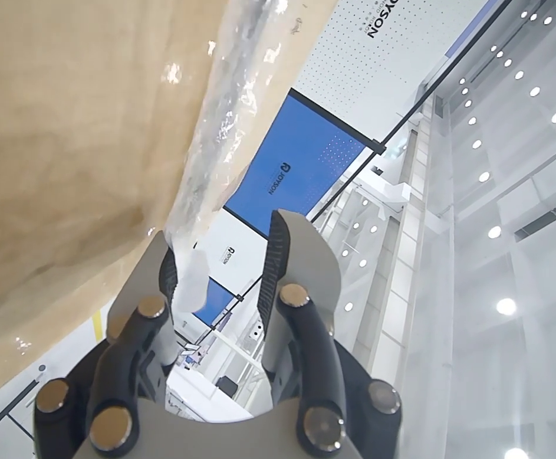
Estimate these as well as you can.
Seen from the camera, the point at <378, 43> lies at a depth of 6.2 ft.
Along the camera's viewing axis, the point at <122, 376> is 0.2 ft out.
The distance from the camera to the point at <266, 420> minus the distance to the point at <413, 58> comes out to -6.0 ft.
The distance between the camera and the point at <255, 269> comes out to 12.5 ft.
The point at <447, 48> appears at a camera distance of 5.9 ft.
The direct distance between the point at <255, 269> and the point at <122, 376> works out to 12.5 ft.
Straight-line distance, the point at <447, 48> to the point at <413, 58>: 0.6 ft.
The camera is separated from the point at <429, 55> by 6.1 ft.
